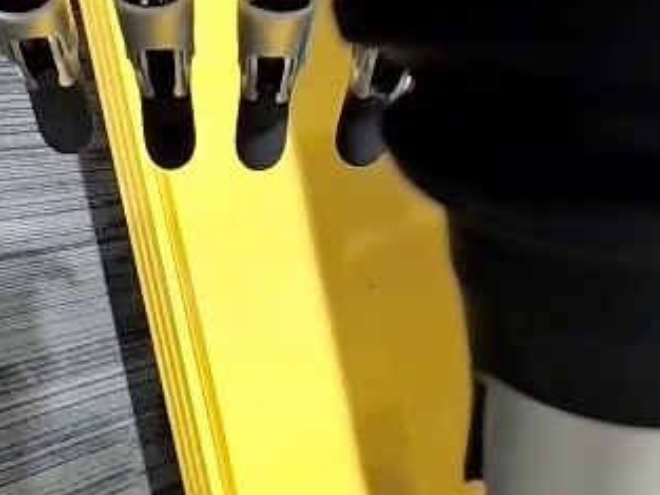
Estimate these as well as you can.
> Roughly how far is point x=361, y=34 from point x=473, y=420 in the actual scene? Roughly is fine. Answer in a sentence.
The straight-line distance between point x=361, y=34 and point x=473, y=420 is 2 inches.
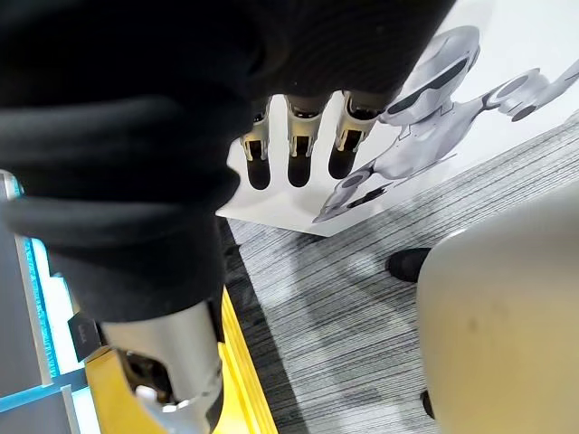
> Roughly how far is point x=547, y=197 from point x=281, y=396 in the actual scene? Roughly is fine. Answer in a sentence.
The straight-line distance between point x=547, y=197 and point x=281, y=396 is 27 inches.
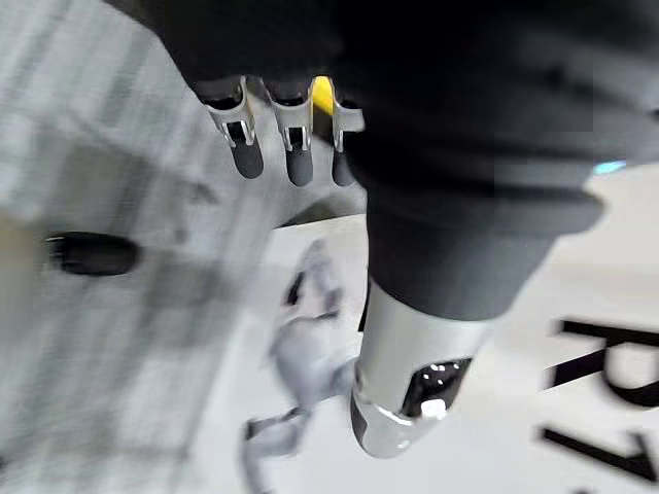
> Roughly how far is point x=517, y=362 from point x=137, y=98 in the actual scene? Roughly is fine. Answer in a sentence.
The straight-line distance between point x=517, y=362 and point x=137, y=98 is 25 inches.
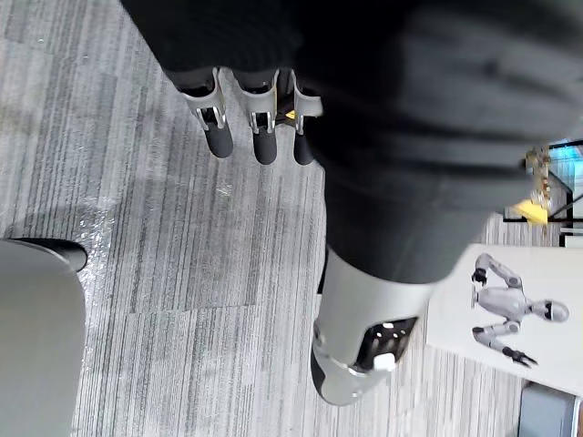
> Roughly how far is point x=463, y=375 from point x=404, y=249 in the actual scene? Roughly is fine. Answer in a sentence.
The straight-line distance between point x=463, y=375 and point x=404, y=249 is 68 inches.
